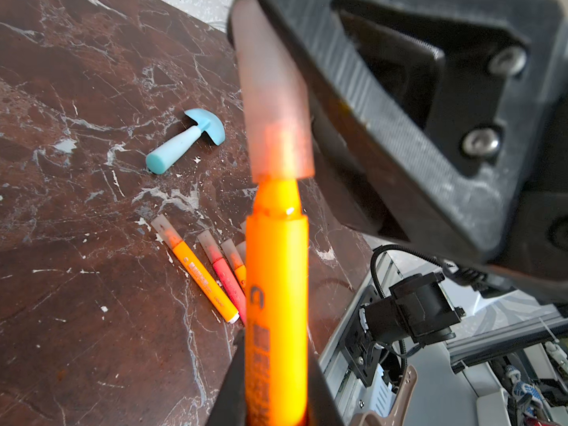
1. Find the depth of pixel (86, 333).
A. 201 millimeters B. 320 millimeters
A
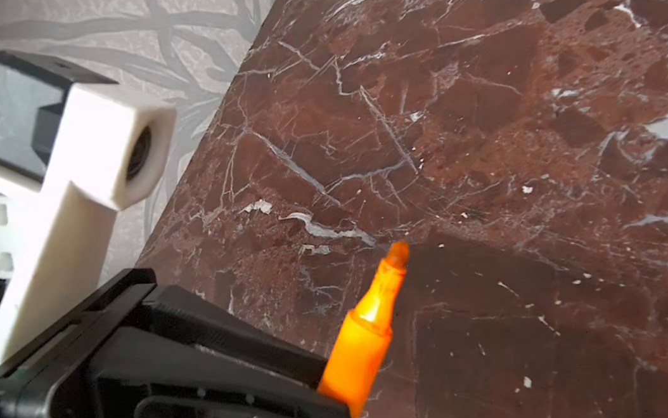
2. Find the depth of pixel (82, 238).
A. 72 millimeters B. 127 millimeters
B
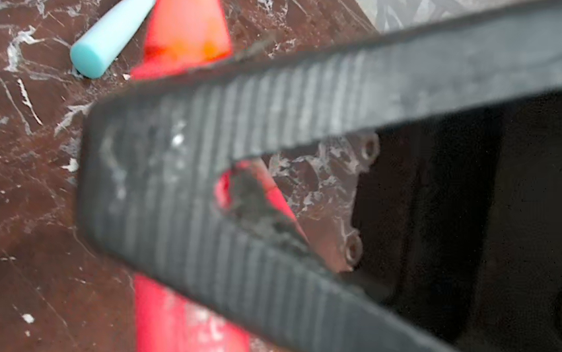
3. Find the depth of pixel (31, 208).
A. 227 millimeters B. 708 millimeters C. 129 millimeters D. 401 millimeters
A
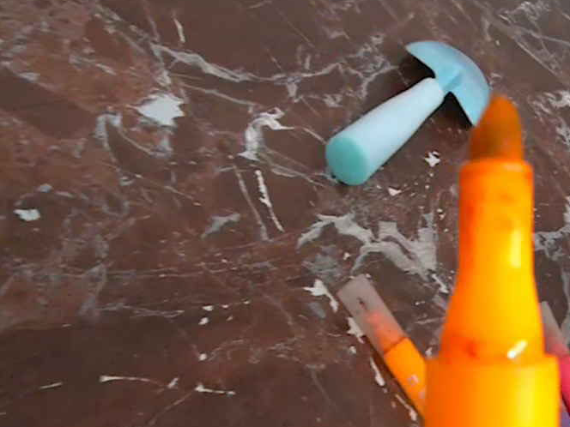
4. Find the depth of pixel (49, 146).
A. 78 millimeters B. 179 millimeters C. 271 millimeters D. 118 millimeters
C
